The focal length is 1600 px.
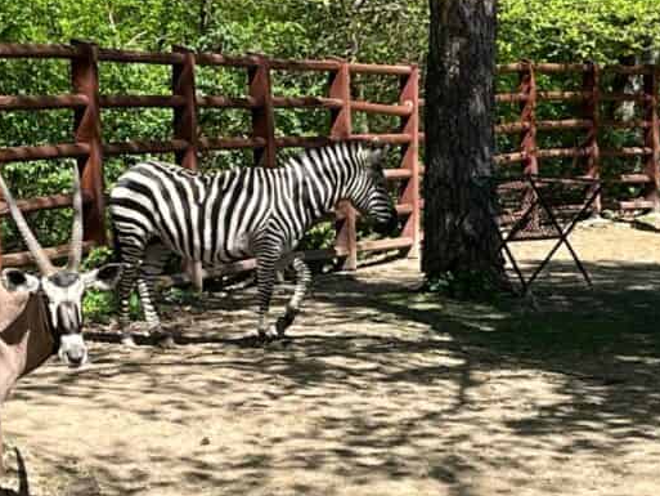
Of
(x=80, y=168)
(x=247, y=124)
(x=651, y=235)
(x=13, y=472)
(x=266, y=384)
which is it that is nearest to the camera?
(x=13, y=472)

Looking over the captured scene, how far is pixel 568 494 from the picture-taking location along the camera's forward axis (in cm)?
703

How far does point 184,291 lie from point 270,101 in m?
1.86

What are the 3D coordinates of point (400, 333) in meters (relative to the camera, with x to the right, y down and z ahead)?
(0.48, 0.58, 10.90)

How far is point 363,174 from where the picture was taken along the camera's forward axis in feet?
39.7

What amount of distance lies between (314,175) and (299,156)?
8.4 inches

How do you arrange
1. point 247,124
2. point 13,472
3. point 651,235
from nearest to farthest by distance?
point 13,472 → point 247,124 → point 651,235

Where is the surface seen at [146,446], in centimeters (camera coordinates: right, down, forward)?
(-88, 95, 764)

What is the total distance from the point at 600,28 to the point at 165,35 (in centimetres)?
534

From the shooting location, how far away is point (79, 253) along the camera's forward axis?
6.59 meters

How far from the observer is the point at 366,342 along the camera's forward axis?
34.7 ft

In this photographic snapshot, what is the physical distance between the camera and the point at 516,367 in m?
9.79

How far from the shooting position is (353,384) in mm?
9231

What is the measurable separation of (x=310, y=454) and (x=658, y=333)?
4.10 meters

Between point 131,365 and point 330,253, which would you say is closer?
point 131,365

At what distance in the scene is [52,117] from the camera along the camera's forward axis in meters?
12.8

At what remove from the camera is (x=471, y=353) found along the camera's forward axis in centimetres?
1021

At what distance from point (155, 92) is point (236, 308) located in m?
2.29

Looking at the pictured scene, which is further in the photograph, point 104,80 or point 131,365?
point 104,80

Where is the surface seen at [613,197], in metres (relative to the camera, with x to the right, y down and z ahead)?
(3.63, -0.64, 20.52)

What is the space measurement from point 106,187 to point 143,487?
6.03 m

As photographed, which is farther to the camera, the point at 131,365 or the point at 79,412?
the point at 131,365

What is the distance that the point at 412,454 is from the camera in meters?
7.68
